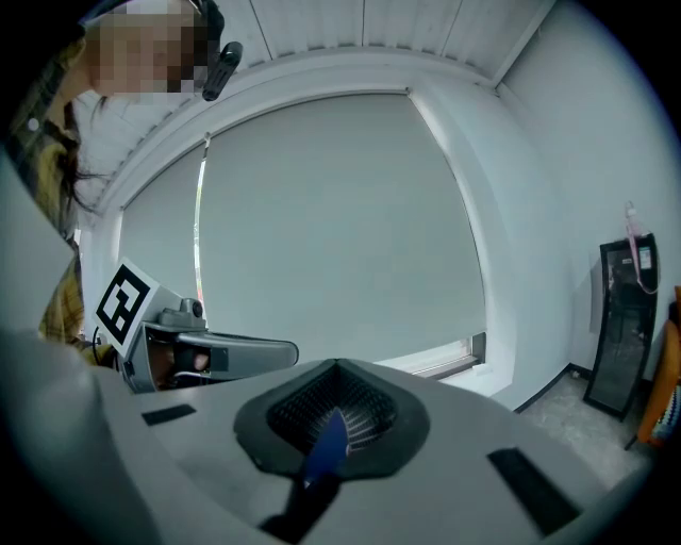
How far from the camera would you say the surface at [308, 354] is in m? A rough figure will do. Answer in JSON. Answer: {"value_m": 0.77}
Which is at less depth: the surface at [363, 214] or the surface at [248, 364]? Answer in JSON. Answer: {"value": "surface at [248, 364]"}
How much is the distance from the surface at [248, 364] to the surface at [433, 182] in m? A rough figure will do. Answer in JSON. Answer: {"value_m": 1.08}
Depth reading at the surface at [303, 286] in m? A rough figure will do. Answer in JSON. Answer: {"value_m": 0.78}
